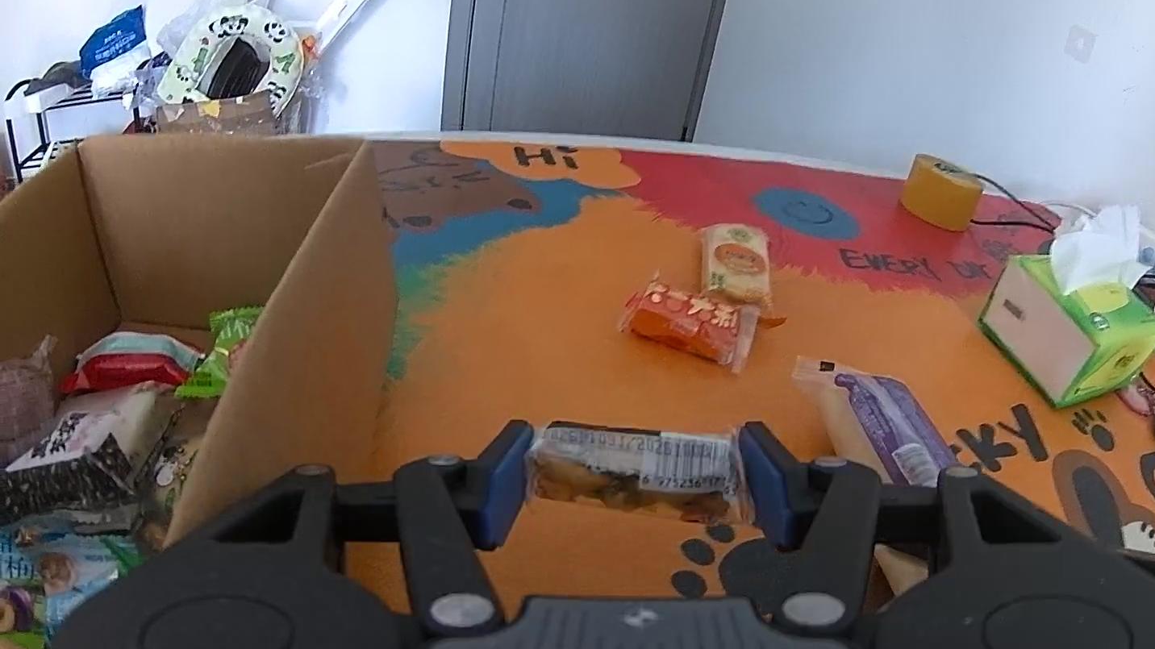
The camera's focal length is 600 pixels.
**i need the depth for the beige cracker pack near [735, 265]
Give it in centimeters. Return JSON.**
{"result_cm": 32.9}

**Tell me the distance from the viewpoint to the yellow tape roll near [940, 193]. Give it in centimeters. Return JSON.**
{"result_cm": 51.2}

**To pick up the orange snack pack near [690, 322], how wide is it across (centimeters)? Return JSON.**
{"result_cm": 3.0}

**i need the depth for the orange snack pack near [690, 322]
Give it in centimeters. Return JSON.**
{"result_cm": 28.5}

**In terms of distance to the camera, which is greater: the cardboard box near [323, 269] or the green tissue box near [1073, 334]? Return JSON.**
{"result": "green tissue box"}

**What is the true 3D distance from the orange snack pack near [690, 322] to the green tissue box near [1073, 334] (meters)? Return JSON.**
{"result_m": 0.240}

